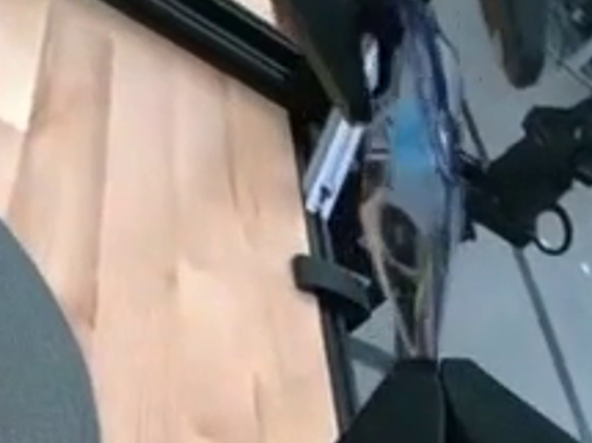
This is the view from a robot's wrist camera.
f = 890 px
the spot at (1,339) camera depth = 0.380 metres
farther target (the spot at (590,56), the spot at (541,114)) = the spot at (590,56)
the spot at (59,133) depth from viewpoint = 0.497 metres
the spot at (541,315) observed depth = 2.835 metres
depth of the spot at (353,334) = 0.580 metres
camera range to the spot at (26,414) = 0.365 metres
